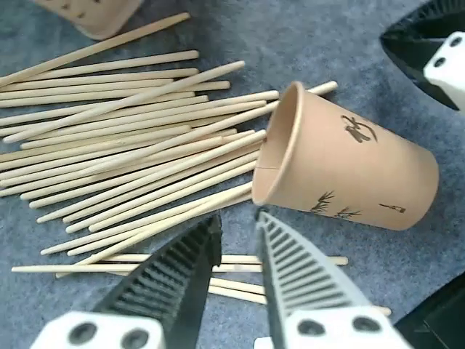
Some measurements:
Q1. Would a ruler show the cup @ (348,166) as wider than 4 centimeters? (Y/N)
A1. Y

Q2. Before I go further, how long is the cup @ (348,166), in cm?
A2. 10.3 centimeters

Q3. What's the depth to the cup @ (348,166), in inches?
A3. 6.6 inches

